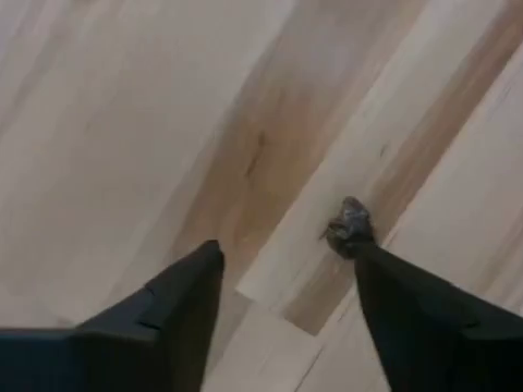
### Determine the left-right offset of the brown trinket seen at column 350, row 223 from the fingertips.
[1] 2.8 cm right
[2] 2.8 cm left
[1] 2.8 cm right

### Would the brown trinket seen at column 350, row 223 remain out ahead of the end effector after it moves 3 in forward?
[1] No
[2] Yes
[1] No

